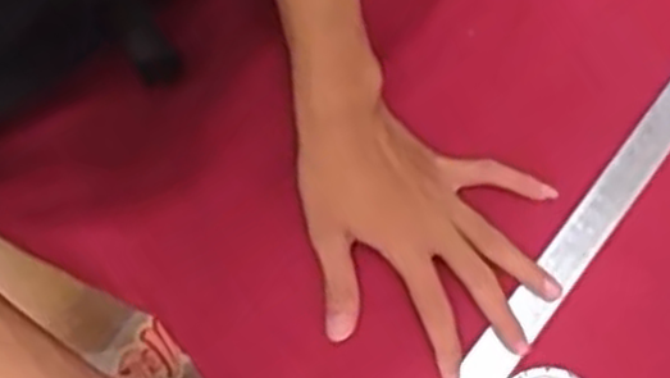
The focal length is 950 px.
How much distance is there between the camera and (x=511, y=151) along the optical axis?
60.3cm

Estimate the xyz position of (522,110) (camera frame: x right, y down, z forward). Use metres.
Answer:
(0.122, -0.051, 0.618)

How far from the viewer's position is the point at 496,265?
1.793ft

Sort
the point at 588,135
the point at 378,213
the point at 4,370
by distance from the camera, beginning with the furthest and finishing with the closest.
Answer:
the point at 588,135 → the point at 378,213 → the point at 4,370

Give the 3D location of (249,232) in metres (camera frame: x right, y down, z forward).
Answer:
(-0.051, 0.026, 0.574)

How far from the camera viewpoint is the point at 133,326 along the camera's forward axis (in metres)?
0.662

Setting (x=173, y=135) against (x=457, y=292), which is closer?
(x=457, y=292)

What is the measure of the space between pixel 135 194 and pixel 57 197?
64 mm

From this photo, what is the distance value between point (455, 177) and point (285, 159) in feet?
0.343

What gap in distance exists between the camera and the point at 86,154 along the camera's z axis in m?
0.636

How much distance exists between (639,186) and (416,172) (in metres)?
0.149

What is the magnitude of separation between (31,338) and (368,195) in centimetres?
19.3

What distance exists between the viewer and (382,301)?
0.548 metres

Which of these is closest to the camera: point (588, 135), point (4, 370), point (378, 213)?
point (4, 370)

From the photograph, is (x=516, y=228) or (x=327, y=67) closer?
(x=327, y=67)

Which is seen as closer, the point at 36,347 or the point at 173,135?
the point at 36,347

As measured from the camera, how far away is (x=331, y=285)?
0.548 meters

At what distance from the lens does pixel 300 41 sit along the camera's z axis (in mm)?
510

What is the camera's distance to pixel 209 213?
22.87 inches

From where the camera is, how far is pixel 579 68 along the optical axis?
2.020 feet

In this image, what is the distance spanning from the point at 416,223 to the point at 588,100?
156 mm

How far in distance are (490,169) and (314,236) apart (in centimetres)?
11.2

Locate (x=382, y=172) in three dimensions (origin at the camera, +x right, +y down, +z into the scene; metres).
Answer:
(0.026, -0.009, 0.530)
